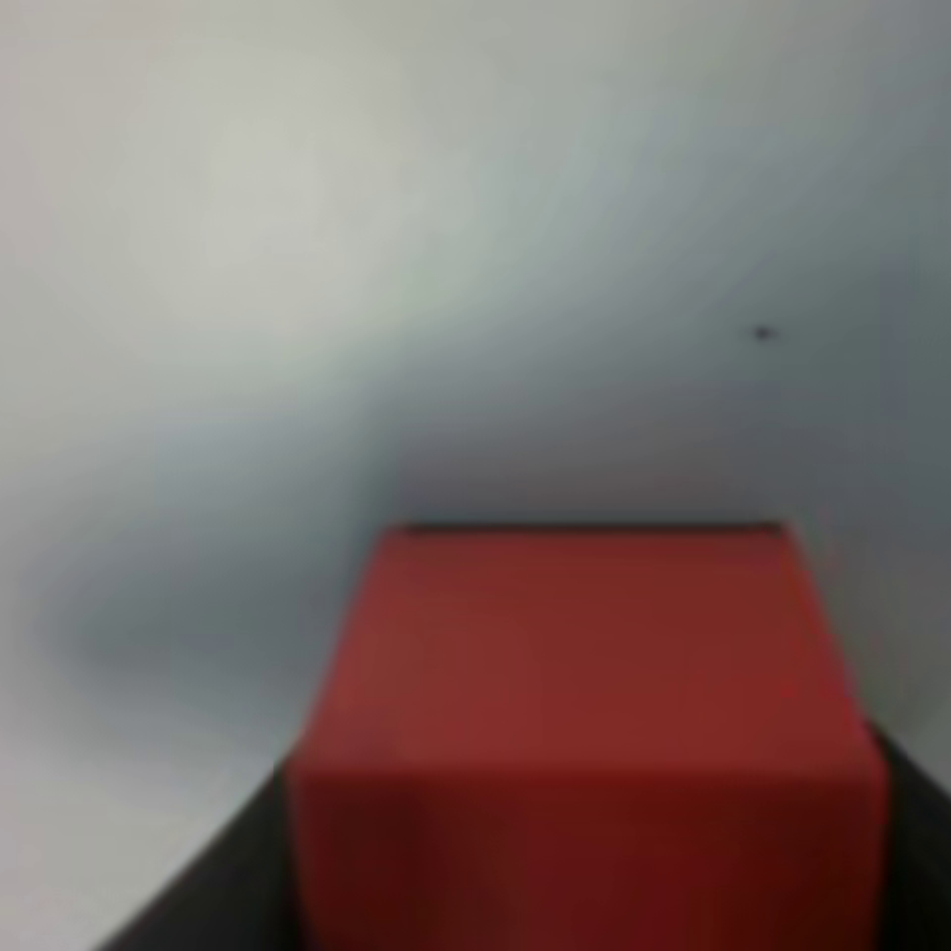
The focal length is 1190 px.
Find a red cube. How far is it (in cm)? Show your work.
Location: (587, 716)
Endpoints: (302, 739), (872, 739)
Span in the image = 872 - 302 = 570 px
Real span ≈ 4.6 cm
Distance = focal length · real span / span in the image = 1190 · 4.6 / 570 = 9.6 cm
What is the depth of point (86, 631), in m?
0.13
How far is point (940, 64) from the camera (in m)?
0.10
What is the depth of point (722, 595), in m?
0.11
